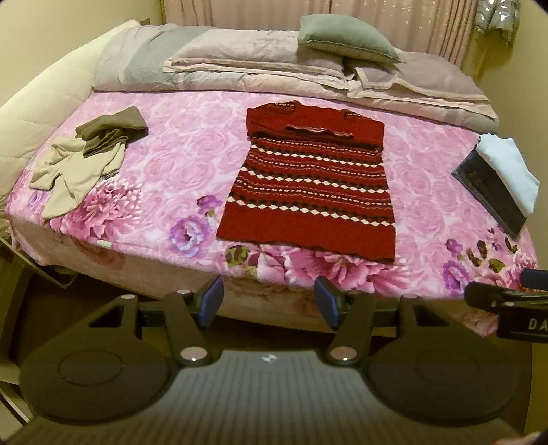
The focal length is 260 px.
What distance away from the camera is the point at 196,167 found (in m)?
0.719

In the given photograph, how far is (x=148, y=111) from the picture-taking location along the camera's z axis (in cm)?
92.2

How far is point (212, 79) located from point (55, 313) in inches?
54.41

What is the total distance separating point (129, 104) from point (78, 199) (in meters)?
0.572

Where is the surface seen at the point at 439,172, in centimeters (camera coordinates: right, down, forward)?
(60.3, -17.0, 73.7)

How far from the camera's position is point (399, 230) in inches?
23.45

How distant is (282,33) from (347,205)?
3.213ft

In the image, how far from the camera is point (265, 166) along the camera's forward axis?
2.317 ft

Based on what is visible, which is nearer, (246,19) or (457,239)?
(457,239)

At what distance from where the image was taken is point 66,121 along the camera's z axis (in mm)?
919

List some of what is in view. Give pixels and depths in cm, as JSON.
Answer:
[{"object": "bed", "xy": [144, 178], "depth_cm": 69.3}]

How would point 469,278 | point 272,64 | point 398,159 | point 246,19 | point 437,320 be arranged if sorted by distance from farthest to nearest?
1. point 246,19
2. point 272,64
3. point 398,159
4. point 469,278
5. point 437,320

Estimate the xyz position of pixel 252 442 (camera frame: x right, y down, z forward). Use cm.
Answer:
(-0.3, 4.1, 3.5)

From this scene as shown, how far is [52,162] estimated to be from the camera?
2.284 feet

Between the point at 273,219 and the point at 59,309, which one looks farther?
the point at 59,309

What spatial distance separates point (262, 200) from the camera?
2.089 ft

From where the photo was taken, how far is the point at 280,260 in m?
0.548

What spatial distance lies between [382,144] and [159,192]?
0.711m
